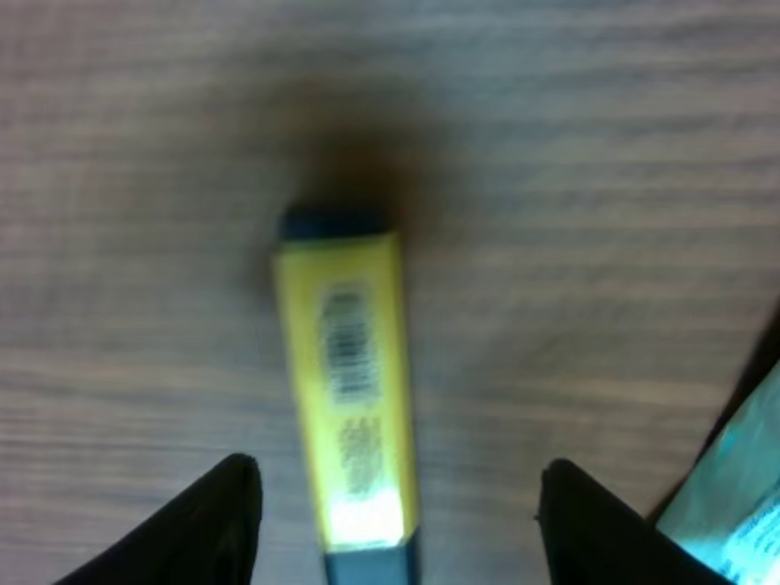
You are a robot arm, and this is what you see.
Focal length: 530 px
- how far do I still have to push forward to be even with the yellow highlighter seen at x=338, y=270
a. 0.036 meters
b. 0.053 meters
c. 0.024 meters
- c
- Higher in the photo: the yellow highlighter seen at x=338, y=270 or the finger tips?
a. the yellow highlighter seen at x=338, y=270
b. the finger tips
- a
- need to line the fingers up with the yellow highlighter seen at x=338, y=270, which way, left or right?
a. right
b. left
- b
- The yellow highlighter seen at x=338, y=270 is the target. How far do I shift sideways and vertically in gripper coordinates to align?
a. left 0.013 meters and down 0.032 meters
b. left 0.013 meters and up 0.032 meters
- b
